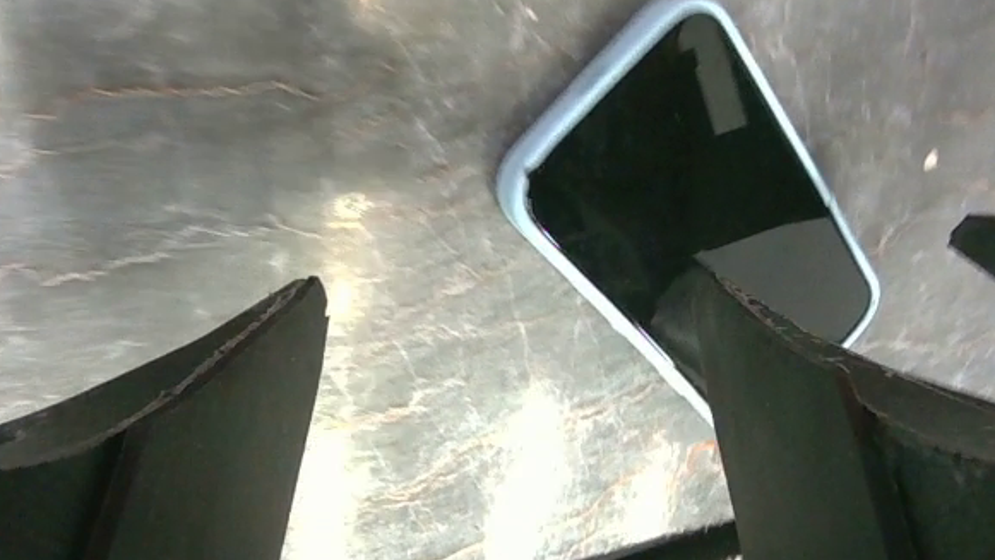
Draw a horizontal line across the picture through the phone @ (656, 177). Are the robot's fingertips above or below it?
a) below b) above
a)
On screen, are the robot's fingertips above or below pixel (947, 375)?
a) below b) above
b)
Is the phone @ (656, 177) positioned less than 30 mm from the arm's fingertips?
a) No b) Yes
a)
